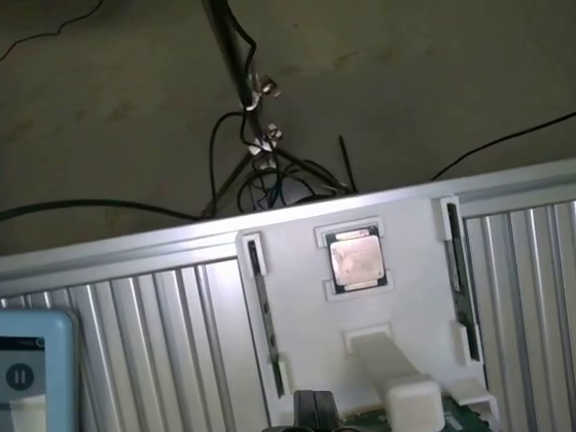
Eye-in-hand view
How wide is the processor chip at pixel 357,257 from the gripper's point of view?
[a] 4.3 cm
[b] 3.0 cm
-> [a] 4.3 cm
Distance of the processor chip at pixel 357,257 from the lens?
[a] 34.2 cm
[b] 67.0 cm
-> [a] 34.2 cm
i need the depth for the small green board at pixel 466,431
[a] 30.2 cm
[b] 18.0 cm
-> [a] 30.2 cm
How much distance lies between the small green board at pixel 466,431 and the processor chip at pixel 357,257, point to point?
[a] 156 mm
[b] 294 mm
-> [a] 156 mm
